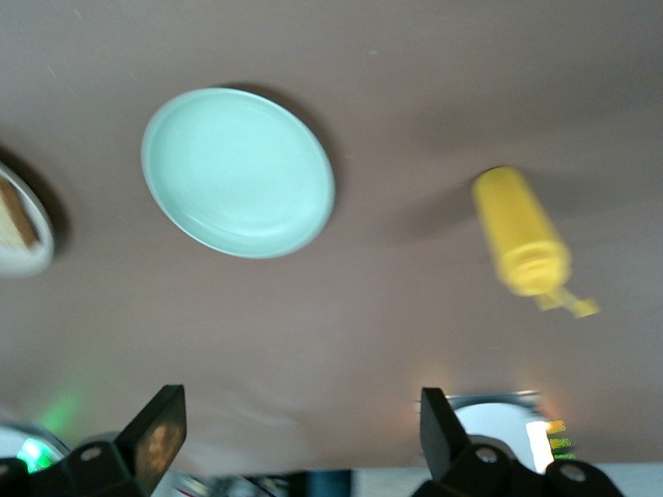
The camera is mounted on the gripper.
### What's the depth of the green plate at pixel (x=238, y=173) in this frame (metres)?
About 0.440 metres from the camera.

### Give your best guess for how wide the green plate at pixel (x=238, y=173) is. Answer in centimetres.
It measures about 20.4 centimetres.

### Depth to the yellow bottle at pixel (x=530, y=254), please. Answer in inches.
It's 11.8 inches away.

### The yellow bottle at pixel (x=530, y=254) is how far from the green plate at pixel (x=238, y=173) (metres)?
Straight line: 0.301 metres.

